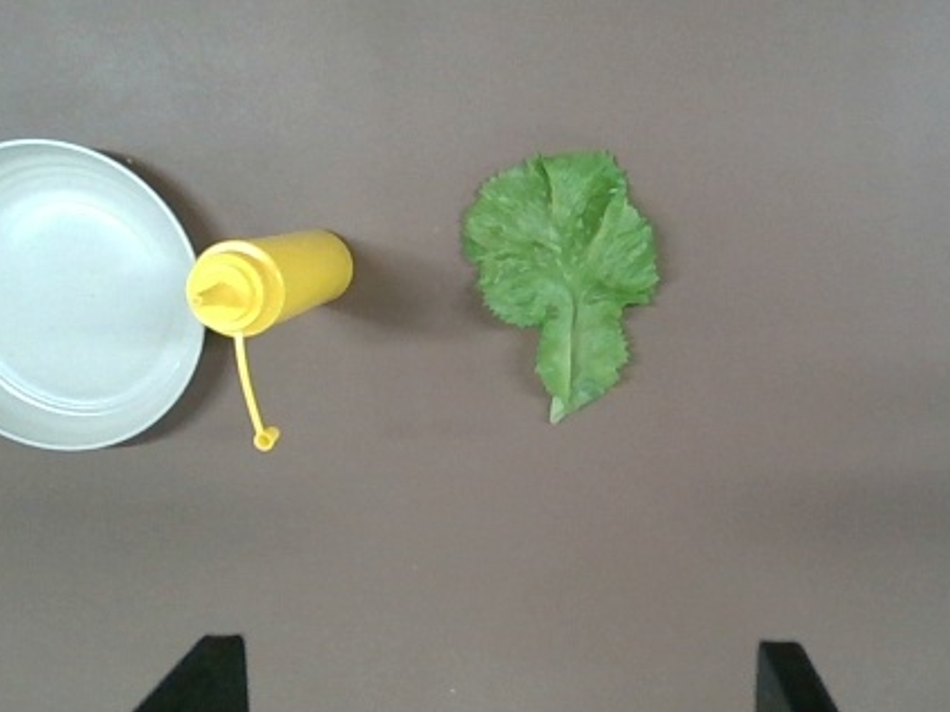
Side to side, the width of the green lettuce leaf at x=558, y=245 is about 10.8 cm.
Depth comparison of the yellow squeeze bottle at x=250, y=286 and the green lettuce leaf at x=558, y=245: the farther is the green lettuce leaf.
